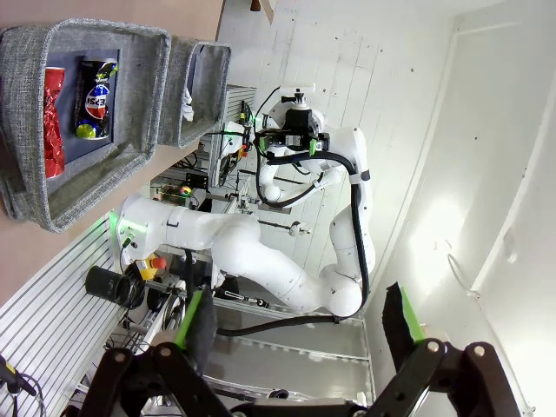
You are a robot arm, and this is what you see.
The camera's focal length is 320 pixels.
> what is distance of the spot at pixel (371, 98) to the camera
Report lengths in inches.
Approximately 127.6 in.
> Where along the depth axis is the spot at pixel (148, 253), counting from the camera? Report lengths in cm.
Somewhere near 87.8 cm.
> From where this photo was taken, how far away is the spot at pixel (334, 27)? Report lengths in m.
About 2.949 m.
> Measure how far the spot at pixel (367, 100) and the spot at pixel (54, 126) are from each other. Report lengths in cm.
Somewhere around 340.9 cm.
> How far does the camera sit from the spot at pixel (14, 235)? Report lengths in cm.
Looks like 28.2 cm.
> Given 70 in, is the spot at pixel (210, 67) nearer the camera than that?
Yes.
